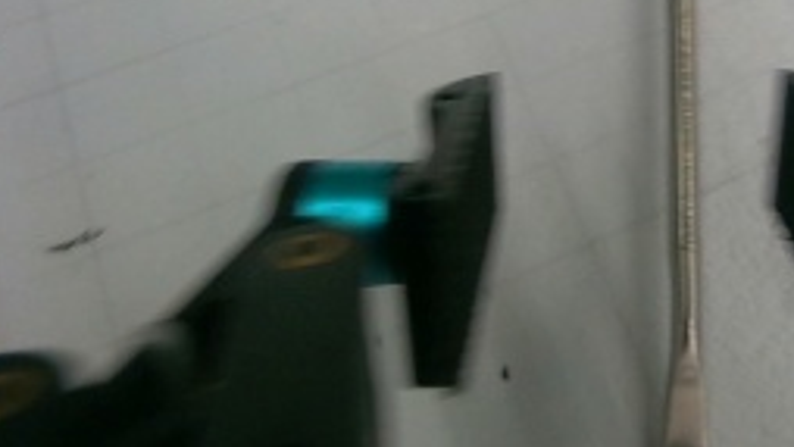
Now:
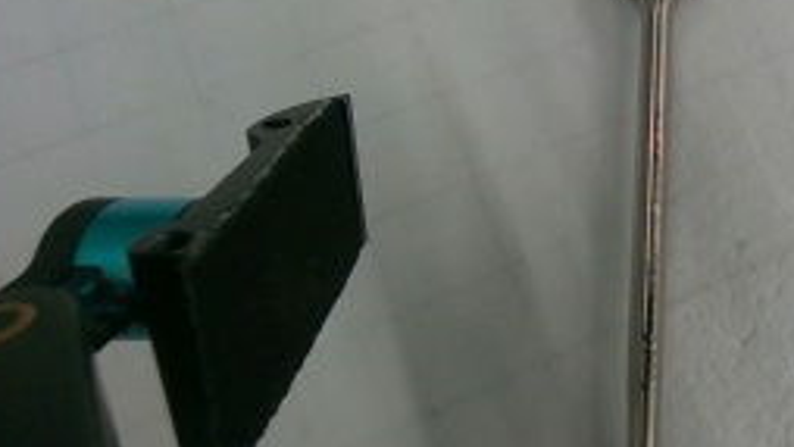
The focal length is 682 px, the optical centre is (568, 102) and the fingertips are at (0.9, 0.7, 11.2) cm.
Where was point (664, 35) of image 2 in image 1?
out of view
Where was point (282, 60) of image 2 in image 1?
out of view
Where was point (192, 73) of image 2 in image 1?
out of view
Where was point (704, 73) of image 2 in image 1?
out of view
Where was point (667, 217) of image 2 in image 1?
[696, 116]
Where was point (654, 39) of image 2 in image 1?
out of view
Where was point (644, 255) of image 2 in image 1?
[677, 151]
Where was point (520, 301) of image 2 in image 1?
[564, 190]
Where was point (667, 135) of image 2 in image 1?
[693, 47]
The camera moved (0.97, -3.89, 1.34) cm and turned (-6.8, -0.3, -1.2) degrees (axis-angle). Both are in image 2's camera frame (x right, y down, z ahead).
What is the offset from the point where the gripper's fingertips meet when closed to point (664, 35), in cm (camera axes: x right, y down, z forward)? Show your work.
Same point in image 1: out of view, so can't triangulate
Depth: about 14.5 cm
Right of the camera = (x - centre x) * depth / focal length = (664 - 568) * 14.5 / 682 = 2.0 cm
Down from the camera = (y - centre y) * depth / focal length = (35 - 102) * 14.5 / 682 = -1.4 cm
Offset = (right, down, depth) - fingertips = (2.0, -1.4, 14.5) - (0.9, 0.7, 11.2) = (1.1, -2.1, 3.3) cm
Is that point where the fingertips would close? no
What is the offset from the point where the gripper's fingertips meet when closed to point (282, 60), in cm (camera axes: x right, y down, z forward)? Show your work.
Same point in image 1: out of view, so can't triangulate
Depth: about 14.5 cm
Right of the camera = (x - centre x) * depth / focal length = (282 - 568) * 14.5 / 682 = -6.1 cm
Down from the camera = (y - centre y) * depth / focal length = (60 - 102) * 14.5 / 682 = -0.9 cm
Offset = (right, down, depth) - fingertips = (-6.1, -0.9, 14.5) - (0.9, 0.7, 11.2) = (-7.0, -1.6, 3.3) cm
Is that point where the fingertips would close? no
